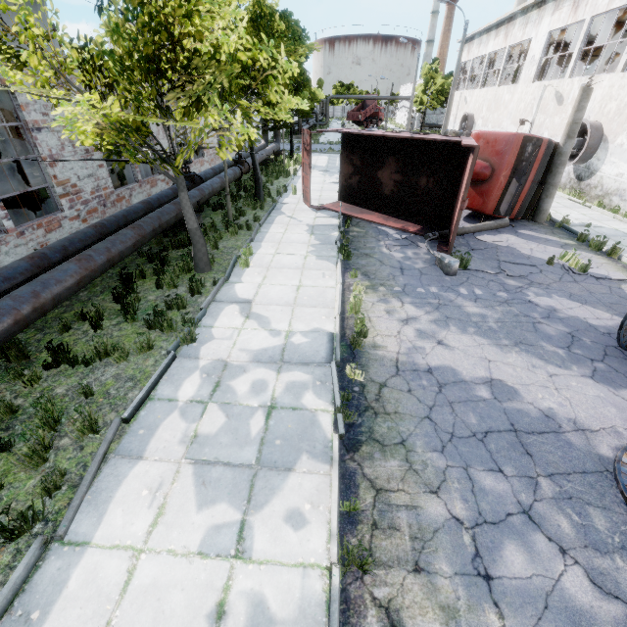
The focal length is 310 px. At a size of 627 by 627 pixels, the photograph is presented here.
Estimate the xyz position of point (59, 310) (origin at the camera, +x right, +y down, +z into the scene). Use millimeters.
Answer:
(-5819, -78, 7176)

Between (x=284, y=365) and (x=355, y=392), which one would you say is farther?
(x=284, y=365)

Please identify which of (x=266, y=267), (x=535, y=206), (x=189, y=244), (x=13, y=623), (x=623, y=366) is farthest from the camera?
(x=535, y=206)

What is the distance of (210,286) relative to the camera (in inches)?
322

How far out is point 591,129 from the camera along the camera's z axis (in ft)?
50.5

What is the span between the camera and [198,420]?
15.5 ft

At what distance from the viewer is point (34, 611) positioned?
2.94 metres

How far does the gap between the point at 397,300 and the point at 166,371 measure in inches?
210

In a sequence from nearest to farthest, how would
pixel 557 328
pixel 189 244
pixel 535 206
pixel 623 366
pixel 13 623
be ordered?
pixel 13 623 < pixel 623 366 < pixel 557 328 < pixel 189 244 < pixel 535 206

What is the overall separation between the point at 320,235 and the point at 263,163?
1586 centimetres

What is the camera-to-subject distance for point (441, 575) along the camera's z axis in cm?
320

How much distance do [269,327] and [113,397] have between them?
9.91 feet

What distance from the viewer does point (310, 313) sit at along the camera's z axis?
7203mm

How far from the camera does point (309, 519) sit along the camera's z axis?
362cm

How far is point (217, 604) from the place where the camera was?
9.82ft

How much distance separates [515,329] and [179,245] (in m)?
9.64

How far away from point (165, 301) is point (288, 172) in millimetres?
16436

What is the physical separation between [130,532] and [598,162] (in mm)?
22516

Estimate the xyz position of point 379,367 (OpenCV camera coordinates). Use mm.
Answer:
(1208, 993, 5727)

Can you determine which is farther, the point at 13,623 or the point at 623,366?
the point at 623,366

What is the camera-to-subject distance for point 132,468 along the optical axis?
4.09m

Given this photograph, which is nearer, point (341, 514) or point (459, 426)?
point (341, 514)

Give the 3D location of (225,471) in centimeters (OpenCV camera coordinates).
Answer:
(-114, 206, 408)
